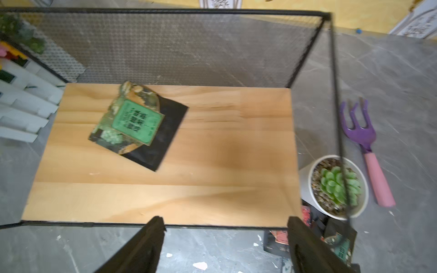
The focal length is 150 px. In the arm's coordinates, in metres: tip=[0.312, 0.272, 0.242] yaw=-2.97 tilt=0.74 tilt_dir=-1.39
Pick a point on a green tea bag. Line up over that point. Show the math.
Green tea bag: pixel (132, 118)
Going straight down, the gripper lands at: (223, 208)
Gap right in the image ≈ -0.106 m
Gap up in the image ≈ 0.089 m
Image right, in the arm's axes = (cos(yaw), sin(yaw)) = (cos(-2.97), sin(-2.97)) = (-0.985, -0.171)
Image up, in the arm's axes = (-sin(yaw), cos(yaw)) = (0.171, -0.985)
Move = gap right * image right + gap up * image up = -0.106 * (-0.985, -0.171) + 0.089 * (0.171, -0.985) = (0.120, -0.070) m
Goal = tip + move = (0.312, 0.272) + (0.120, -0.070) = (0.432, 0.202) m
Distance to move = sqrt(0.120^2 + (-0.070)^2) = 0.139 m
Already lined up (within 0.02 m)? 0.139 >= 0.02, so no
